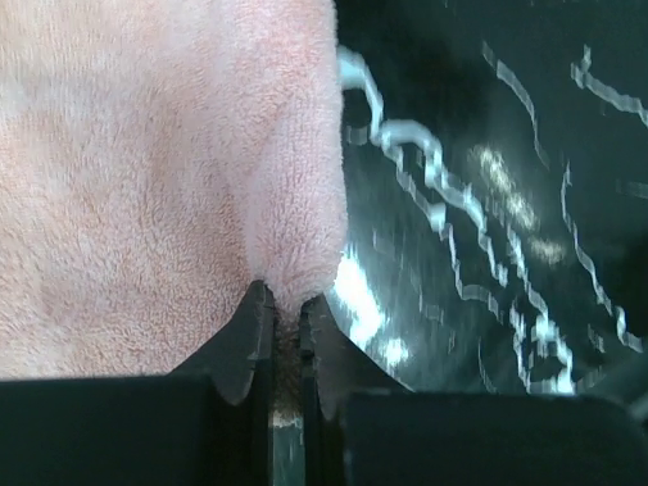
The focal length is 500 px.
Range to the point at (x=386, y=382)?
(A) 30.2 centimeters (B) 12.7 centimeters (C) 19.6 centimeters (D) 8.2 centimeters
D
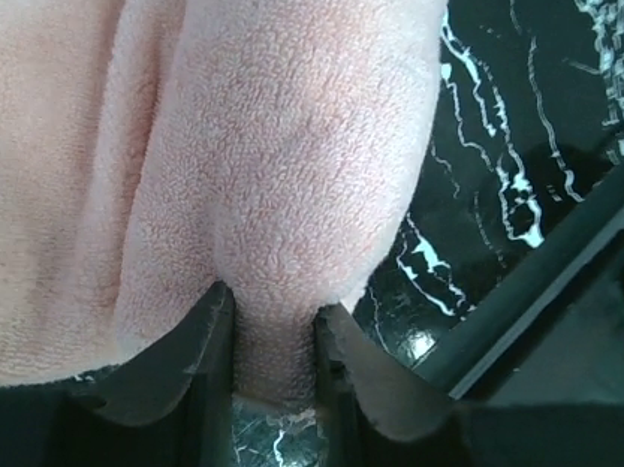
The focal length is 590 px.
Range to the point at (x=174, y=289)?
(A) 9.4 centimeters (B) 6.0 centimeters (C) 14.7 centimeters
C
